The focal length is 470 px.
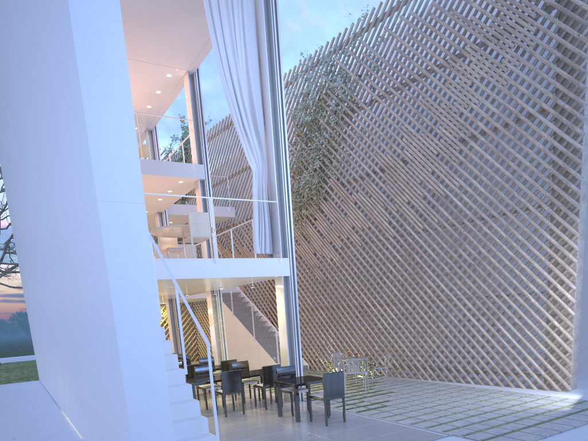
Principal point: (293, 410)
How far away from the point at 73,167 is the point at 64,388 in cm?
279

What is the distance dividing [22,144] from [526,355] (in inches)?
196

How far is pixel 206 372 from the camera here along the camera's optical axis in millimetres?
4824

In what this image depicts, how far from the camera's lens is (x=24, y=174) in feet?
14.5

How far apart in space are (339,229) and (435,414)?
347 cm

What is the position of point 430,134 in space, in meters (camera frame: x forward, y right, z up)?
(4.96, 1.43, 2.90)

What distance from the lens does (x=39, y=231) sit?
4.06m

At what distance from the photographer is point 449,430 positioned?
3327 mm

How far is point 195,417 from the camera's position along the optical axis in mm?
2876

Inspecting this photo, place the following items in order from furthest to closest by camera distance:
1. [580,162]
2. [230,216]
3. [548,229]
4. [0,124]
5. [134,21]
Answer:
1. [230,216]
2. [0,124]
3. [134,21]
4. [548,229]
5. [580,162]

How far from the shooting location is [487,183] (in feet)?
15.0

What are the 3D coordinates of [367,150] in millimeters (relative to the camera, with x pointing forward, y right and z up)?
(5634, 880, 3104)

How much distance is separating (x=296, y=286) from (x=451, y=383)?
2045 millimetres

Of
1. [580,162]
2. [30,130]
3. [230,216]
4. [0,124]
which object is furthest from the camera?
[230,216]

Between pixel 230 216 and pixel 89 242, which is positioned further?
pixel 230 216

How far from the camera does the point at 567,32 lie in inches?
154

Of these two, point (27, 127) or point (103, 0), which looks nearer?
point (103, 0)

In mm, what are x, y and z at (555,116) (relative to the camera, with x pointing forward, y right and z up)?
(4016, 2223, 2501)

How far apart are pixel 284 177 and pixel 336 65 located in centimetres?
269

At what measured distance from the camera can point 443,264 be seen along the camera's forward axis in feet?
16.8

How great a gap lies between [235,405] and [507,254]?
3.06 m

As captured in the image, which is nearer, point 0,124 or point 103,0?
point 103,0

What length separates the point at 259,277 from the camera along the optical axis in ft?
14.4
